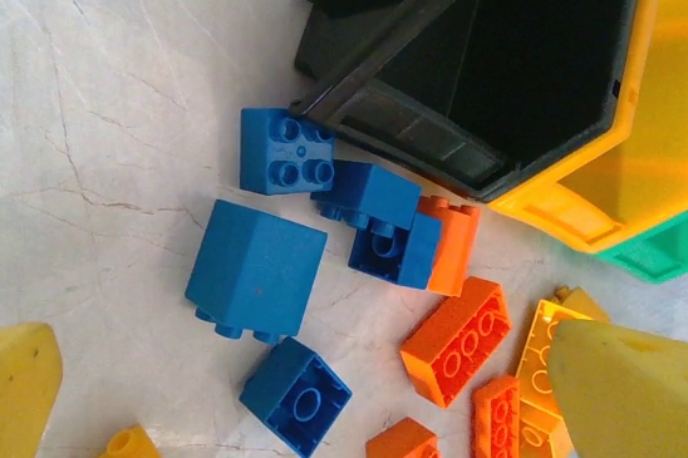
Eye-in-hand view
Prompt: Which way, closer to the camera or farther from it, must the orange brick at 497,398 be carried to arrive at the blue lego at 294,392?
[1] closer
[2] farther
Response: [1]

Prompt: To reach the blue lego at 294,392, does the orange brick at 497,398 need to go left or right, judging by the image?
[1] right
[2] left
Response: [2]

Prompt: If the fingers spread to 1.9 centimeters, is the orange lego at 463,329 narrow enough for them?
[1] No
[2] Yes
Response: [1]

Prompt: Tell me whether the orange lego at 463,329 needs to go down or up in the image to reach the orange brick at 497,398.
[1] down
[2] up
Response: [1]

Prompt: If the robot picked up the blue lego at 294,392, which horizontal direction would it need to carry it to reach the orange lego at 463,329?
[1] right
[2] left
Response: [1]

